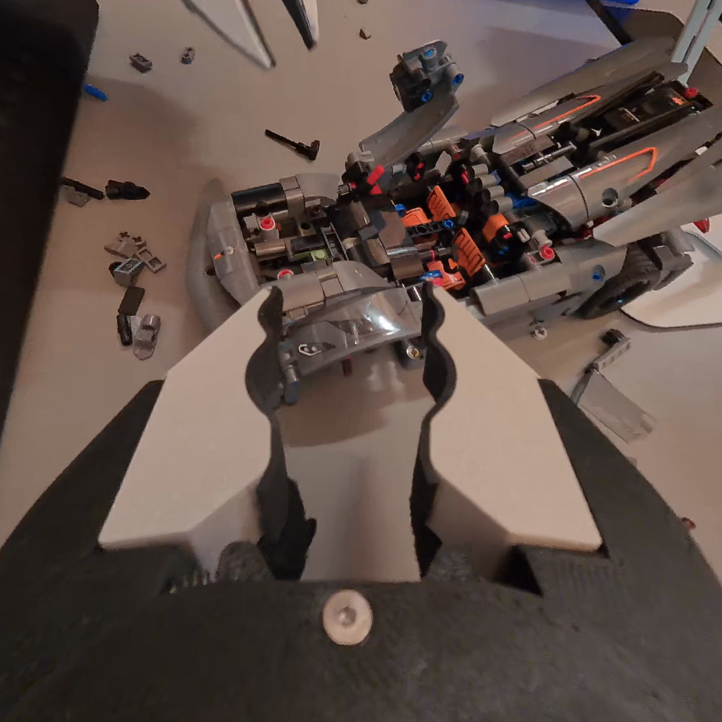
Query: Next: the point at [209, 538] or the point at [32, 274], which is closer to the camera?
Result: the point at [209, 538]
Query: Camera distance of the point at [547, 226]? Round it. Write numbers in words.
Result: eight inches
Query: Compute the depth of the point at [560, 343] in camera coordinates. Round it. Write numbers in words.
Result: ten inches
